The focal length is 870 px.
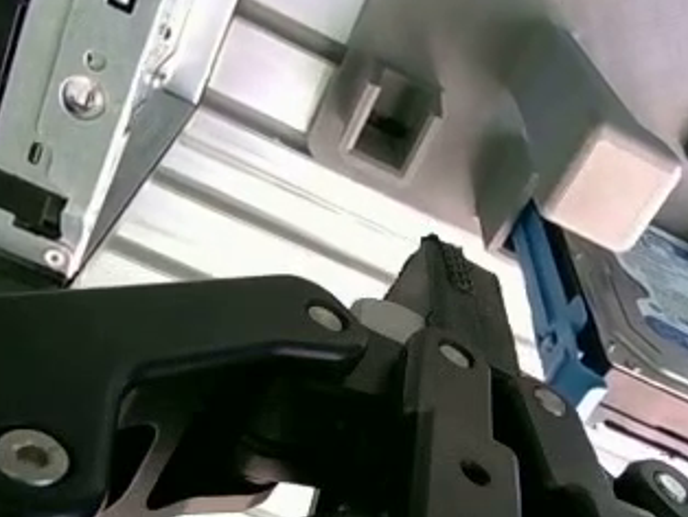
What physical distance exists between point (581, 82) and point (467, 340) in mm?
150

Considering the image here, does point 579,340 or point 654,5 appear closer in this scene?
point 579,340

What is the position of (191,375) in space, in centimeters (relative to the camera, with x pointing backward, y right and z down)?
(-9.9, -1.7, 1.3)

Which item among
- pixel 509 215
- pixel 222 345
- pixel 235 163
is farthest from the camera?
pixel 235 163

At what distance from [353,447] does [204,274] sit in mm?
294

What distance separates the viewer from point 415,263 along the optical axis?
0.163 metres

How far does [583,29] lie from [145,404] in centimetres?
28.9

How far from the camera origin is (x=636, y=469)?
0.392 feet

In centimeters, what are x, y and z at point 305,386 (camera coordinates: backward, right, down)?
(-11.2, -0.5, 1.7)

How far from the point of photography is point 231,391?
106mm

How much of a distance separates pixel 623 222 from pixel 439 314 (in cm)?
10.3

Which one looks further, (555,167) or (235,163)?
(235,163)

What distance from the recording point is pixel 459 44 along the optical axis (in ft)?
1.136

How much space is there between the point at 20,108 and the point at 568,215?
13.3 centimetres

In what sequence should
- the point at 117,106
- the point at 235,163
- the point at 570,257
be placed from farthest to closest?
the point at 235,163 → the point at 570,257 → the point at 117,106

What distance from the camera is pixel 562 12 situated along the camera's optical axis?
0.338 meters

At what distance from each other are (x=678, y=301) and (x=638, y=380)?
2.95 inches

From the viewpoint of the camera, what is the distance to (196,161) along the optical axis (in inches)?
14.87

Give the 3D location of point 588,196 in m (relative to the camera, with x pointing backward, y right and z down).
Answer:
(-0.222, 0.062, -0.016)

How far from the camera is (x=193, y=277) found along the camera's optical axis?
413mm

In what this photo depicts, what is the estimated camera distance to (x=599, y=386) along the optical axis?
22.4 centimetres

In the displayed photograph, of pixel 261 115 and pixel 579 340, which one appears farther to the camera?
pixel 261 115

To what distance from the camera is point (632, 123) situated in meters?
0.226
